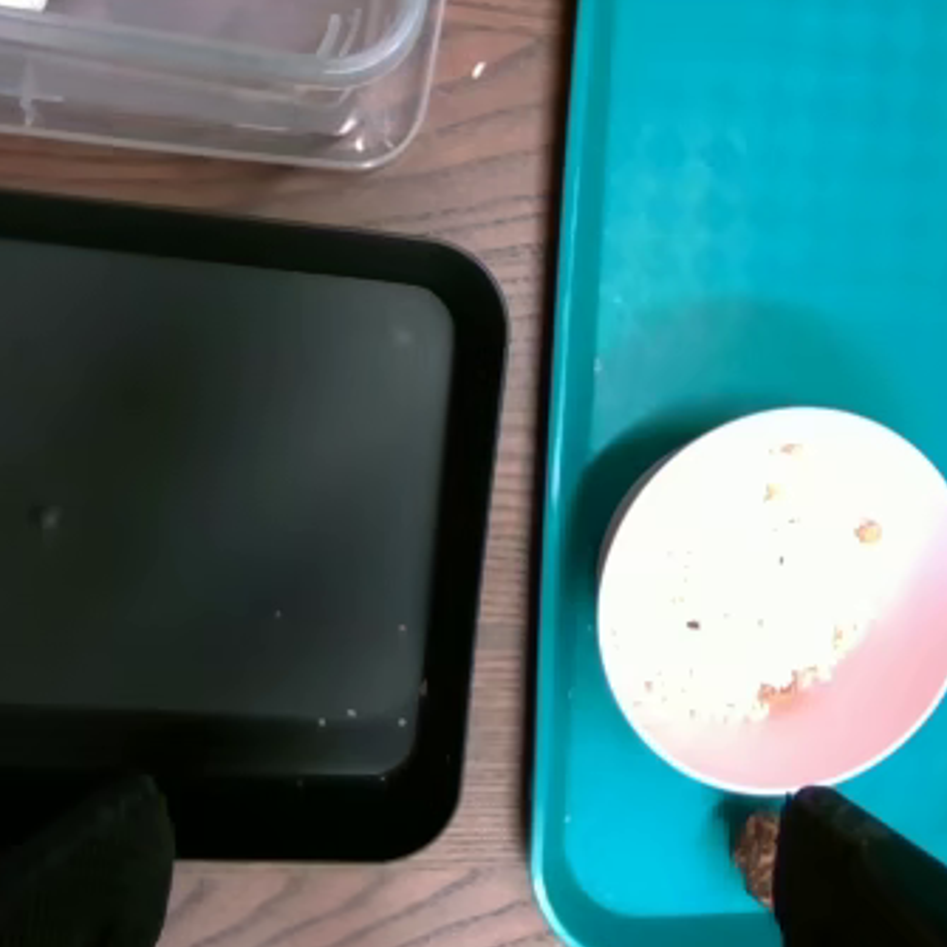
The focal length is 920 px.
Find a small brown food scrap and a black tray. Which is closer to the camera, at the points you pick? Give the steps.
Small brown food scrap: at (753, 846), depth ≈ 32.1 cm
Black tray: at (43, 450), depth ≈ 28.2 cm
Compare the depths: 28.2 < 32.1
Closer: black tray
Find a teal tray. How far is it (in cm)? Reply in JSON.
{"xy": [931, 193], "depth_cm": 31.3}
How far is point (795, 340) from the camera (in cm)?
31.3
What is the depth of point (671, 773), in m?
0.331
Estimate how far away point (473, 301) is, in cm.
27.9
